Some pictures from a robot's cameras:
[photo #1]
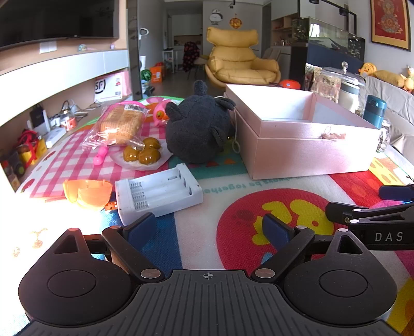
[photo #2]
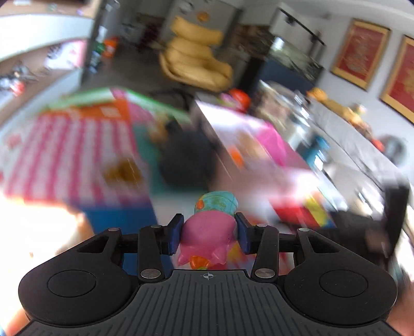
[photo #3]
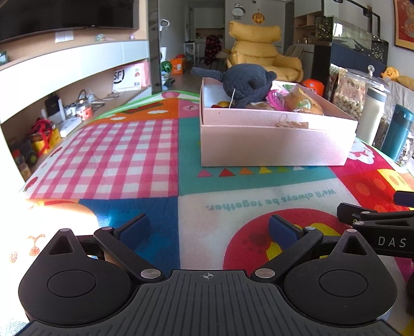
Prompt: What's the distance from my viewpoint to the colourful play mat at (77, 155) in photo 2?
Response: 233 millimeters.

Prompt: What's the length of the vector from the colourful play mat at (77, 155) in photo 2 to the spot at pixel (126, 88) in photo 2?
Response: 2066 millimeters.

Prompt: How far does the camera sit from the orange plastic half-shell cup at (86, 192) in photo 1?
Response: 152 millimeters.

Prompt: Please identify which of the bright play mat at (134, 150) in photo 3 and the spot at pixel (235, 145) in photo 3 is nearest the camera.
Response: The spot at pixel (235, 145) in photo 3.

